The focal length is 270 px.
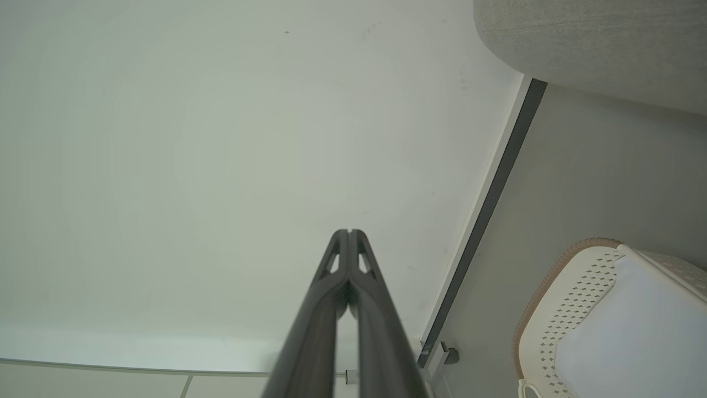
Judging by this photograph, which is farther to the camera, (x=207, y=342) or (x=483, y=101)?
(x=207, y=342)

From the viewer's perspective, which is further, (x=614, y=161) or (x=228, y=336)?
(x=228, y=336)

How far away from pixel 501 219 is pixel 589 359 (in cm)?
40.2

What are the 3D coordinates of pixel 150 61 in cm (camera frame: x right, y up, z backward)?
(-41.1, 32.9, -53.9)

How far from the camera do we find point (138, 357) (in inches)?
42.22

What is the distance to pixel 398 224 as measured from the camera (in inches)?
31.08

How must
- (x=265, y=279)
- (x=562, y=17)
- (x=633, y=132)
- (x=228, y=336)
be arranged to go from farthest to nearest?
(x=228, y=336) → (x=265, y=279) → (x=633, y=132) → (x=562, y=17)

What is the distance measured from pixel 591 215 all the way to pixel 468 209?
30.8 cm

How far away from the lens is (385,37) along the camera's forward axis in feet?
1.779

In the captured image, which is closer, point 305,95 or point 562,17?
point 562,17

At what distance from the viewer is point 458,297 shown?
37.29 inches

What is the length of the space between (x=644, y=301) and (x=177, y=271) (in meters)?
1.072

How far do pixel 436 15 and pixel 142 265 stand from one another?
1023mm

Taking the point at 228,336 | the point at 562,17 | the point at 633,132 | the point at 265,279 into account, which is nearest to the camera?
the point at 562,17

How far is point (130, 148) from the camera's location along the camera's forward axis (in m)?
0.629

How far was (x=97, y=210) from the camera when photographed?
2.321 ft

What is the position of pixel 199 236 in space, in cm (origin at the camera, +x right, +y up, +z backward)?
(-43.8, -4.7, -77.9)

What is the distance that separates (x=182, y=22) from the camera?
1.669ft

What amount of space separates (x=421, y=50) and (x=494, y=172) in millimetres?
355

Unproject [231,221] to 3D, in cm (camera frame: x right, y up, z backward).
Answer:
(-33.4, -0.2, -75.8)

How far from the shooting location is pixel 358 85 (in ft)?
1.930

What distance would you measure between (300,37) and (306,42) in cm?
1.5

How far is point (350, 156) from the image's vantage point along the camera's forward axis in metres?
0.674
